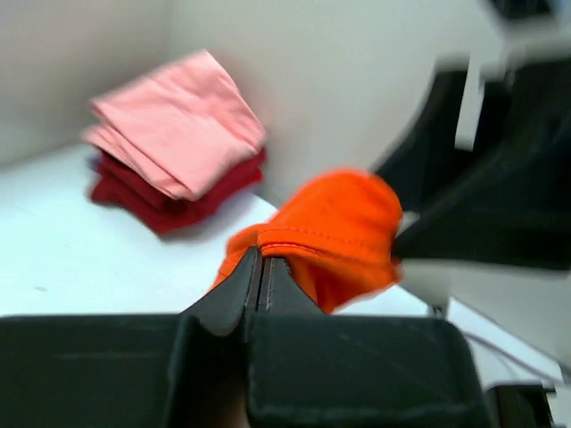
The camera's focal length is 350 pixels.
The spot at (500, 89) lies at roughly 0.22 meters from the camera.
In the depth comparison of the spot at (399, 256) and the spot at (270, 296), the closer one is the spot at (270, 296).
Seen from the camera, the spot at (448, 345) lies at a depth of 0.03 meters.
The depth of the spot at (138, 111) is 0.57 meters.
distance from the spot at (230, 176) to the spot at (399, 256) is roughly 0.46 meters
The spot at (321, 57) has a depth from the camera of 0.57 meters.
The camera is separated from the spot at (230, 176) by 0.60 meters.
